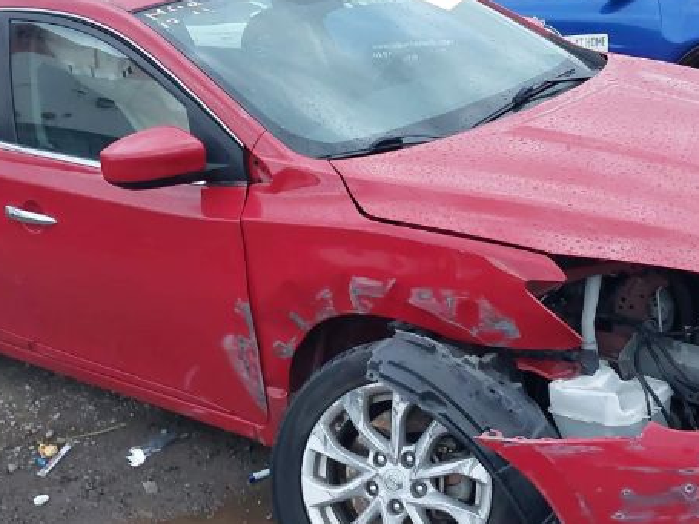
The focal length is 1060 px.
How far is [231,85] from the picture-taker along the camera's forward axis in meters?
3.25

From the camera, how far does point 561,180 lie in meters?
2.76

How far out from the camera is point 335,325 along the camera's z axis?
10.0 feet

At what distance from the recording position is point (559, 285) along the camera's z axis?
255 centimetres

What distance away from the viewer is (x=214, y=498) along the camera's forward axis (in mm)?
3640

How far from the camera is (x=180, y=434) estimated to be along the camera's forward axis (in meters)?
4.12

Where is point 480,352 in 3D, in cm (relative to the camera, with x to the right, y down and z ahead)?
(34, 23, 272)

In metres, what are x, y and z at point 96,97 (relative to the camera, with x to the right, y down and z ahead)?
(-0.84, -0.54, 3.59)

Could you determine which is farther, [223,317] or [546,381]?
[223,317]

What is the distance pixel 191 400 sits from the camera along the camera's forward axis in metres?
3.52

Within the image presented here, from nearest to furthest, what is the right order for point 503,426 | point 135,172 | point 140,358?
point 503,426, point 135,172, point 140,358

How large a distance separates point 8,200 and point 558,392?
7.24 ft

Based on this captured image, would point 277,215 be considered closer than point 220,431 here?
Yes

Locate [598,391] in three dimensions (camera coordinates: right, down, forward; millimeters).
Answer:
(596, 309, 2515)

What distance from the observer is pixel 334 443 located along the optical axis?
2871 millimetres

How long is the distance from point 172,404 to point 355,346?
2.91 ft

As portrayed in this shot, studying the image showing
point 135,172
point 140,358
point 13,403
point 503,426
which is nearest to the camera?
point 503,426

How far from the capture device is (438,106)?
3349mm

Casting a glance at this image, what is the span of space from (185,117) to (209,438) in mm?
1366

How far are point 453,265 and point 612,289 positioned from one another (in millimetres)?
464

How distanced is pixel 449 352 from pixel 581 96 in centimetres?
125

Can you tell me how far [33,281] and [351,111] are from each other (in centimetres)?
143

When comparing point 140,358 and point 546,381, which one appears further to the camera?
point 140,358
